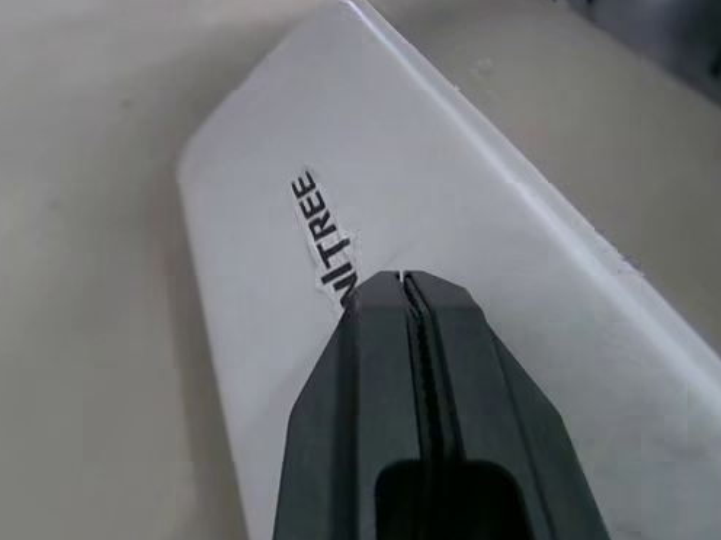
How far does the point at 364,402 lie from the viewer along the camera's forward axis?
0.209ft

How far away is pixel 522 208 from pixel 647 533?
0.055 m

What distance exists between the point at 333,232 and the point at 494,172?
1.56 inches

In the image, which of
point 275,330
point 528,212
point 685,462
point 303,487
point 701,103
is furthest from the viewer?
point 701,103

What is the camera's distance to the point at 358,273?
12.3 centimetres

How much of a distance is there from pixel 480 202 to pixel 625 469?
52 millimetres

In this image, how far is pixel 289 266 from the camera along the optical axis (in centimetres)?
13.8

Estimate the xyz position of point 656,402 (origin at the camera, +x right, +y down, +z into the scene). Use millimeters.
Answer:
(43, 19, 83)

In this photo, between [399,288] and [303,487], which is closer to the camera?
[303,487]

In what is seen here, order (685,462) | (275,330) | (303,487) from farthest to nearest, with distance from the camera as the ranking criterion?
(275,330), (685,462), (303,487)

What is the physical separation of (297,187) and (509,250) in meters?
0.064

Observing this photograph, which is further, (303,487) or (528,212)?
(528,212)

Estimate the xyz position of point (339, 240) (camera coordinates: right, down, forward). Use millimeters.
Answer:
(-5, -7, 130)

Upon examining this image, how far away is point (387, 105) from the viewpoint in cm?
13.6

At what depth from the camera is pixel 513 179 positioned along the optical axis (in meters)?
0.109

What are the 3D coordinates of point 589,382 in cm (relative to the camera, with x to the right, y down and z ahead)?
(3.5, 1.7, 8.9)

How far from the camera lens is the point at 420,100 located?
130 millimetres

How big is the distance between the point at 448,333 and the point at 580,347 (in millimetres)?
30

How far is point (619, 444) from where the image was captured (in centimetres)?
8.4

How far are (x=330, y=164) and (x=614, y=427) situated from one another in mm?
87

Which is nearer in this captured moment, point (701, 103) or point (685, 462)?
point (685, 462)

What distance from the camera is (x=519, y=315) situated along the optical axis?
3.87 inches

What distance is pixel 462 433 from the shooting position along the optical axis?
0.199 feet
